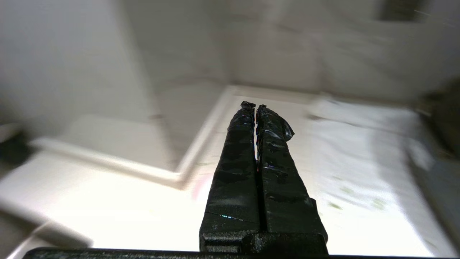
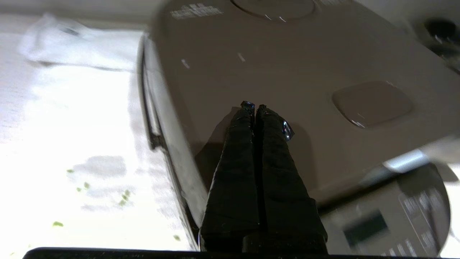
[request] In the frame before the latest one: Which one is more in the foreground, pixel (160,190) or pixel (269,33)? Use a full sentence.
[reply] Measured from the camera, the closer of pixel (160,190) and pixel (269,33) is pixel (160,190).
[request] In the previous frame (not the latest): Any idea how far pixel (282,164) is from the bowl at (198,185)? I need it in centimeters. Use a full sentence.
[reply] distance from pixel (282,164) to the bowl at (198,185) is roughly 47.7 cm
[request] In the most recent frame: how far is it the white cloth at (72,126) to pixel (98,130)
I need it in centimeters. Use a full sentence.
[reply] In the real scene, the white cloth at (72,126) and pixel (98,130) are separated by 4.2 cm, point to point.
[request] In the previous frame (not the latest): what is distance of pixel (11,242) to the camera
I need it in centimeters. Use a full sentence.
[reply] The camera's distance to pixel (11,242) comes out to 49.3 cm.
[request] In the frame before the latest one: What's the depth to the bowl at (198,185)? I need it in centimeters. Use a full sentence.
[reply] The image puts the bowl at (198,185) at a depth of 54.5 cm.
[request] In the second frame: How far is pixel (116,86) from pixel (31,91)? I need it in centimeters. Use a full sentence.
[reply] Measured in 3D, the distance from pixel (116,86) to pixel (31,91) is 13.3 cm.
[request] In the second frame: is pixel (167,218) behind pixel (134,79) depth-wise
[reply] no
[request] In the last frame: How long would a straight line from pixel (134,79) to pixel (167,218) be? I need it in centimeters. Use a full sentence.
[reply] Between pixel (134,79) and pixel (167,218), the distance is 25.4 cm.
